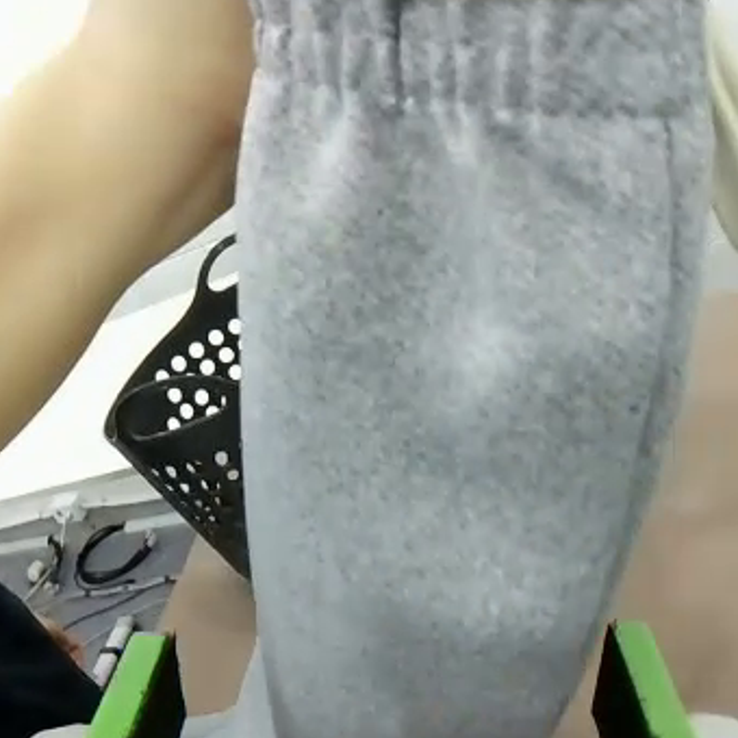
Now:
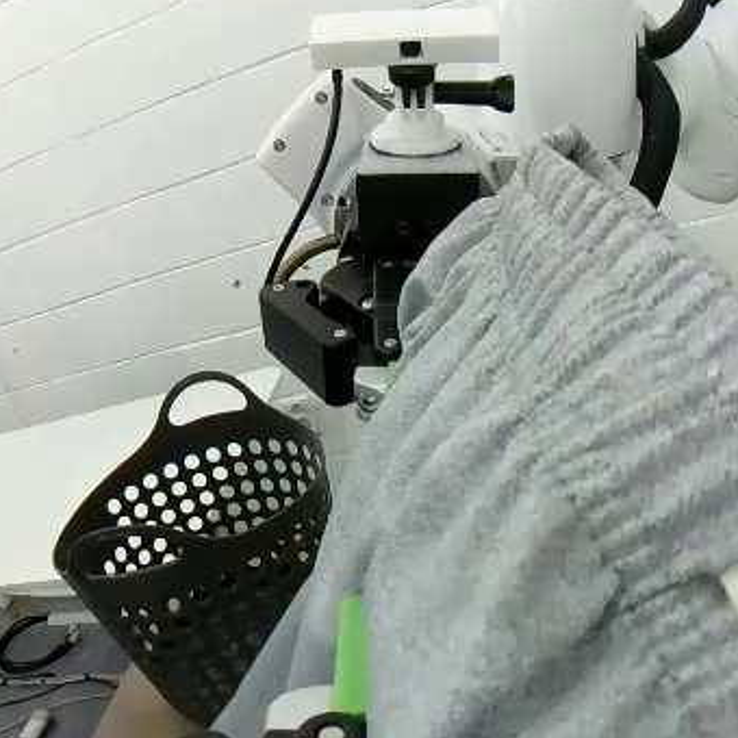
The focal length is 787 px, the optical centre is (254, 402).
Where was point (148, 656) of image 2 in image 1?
[204, 518]
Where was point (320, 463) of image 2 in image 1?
hidden
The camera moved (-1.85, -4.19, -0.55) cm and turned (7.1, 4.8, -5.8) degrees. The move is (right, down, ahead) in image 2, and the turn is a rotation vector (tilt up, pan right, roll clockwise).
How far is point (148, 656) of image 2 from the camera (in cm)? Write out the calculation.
In image 1: (204, 518)
Lens distortion: too large to triangulate
Depth by eye ~ 59.6 cm
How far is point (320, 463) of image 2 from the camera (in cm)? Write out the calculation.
In image 1: hidden, so can't triangulate
Depth by eye ~ 62.3 cm
